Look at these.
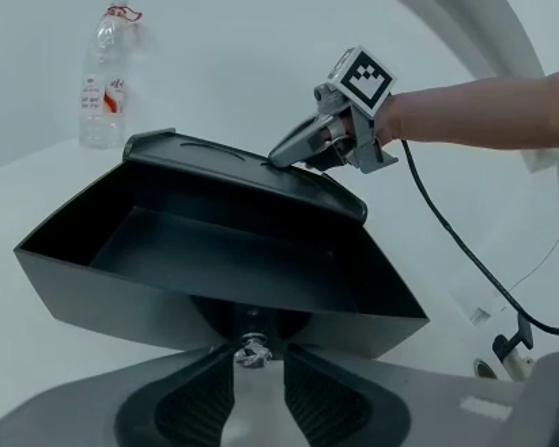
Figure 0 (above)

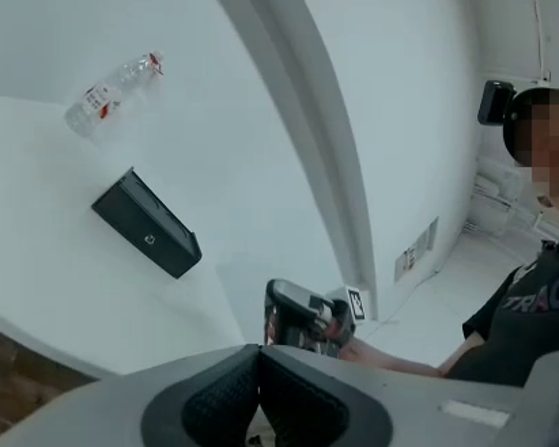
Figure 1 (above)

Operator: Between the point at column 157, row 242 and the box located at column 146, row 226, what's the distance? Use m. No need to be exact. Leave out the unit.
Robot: 0.04
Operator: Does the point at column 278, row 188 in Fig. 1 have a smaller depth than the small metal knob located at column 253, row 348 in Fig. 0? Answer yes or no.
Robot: No.
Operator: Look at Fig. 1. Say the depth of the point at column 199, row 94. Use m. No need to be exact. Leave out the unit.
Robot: 0.56
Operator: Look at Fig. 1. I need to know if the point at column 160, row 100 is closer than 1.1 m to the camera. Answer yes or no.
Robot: Yes.
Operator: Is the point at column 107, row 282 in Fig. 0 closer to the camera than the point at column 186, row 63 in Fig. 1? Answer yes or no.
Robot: Yes.
